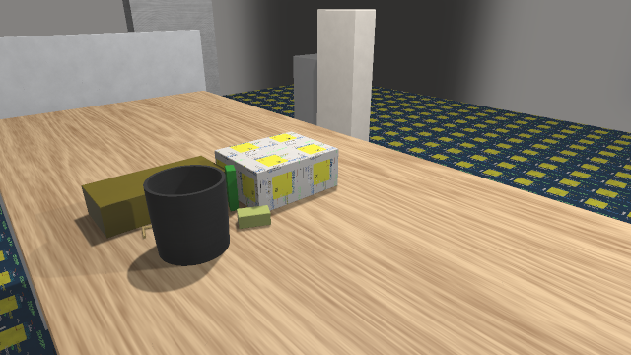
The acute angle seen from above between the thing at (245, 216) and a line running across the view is 16°.
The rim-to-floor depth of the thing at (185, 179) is 10.4 cm.
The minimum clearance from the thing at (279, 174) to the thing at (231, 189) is 0.8 cm.
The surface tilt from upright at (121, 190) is 90°.
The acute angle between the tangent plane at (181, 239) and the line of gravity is 2°.
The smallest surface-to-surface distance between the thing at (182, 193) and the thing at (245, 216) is 2.2 cm.
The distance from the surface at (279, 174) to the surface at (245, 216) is 9.7 cm.
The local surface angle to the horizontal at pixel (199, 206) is 89°.
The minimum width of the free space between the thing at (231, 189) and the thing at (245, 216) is 3.5 cm.
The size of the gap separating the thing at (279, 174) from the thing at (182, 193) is 7.2 cm.
